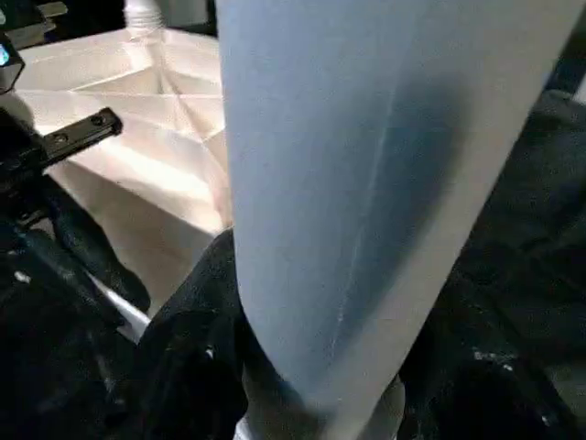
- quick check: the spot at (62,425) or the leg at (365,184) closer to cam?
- the leg at (365,184)
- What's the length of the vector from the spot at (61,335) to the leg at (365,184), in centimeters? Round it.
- 18 centimeters
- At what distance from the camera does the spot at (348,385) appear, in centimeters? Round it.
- 7 centimeters
